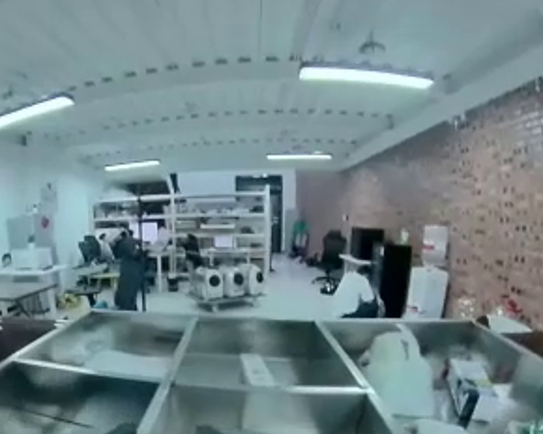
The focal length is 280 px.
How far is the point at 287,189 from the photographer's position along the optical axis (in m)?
5.12

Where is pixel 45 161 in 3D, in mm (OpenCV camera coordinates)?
(-3386, -1081, 3504)

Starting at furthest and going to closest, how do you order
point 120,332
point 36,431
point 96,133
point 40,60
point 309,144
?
point 309,144 > point 96,133 > point 40,60 > point 120,332 > point 36,431

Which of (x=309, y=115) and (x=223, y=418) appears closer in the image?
(x=223, y=418)

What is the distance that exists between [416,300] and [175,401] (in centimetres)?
307.0

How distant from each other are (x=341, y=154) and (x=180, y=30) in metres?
3.33

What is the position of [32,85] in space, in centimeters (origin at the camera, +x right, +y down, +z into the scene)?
(-232.3, -159.9, 223.1)

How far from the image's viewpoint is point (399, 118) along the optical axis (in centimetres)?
390.2

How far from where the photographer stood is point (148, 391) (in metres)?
0.23

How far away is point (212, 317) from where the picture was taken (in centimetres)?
46.7

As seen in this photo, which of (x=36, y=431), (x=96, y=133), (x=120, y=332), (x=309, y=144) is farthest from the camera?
(x=309, y=144)

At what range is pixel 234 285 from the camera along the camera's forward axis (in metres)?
3.80

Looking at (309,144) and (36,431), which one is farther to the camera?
(309,144)

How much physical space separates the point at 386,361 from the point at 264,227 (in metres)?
4.67

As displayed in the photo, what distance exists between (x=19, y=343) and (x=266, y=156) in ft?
15.21

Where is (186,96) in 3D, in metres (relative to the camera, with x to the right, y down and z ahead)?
(-0.963, -1.543, 3.406)

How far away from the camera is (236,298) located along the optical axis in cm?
380.3

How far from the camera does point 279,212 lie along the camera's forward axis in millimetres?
5129

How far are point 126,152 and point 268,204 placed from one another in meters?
2.58

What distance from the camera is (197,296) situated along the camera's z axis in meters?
3.72

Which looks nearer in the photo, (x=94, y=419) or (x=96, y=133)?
(x=94, y=419)

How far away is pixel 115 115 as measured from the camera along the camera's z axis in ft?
11.49

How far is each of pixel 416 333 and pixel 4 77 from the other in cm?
353.4
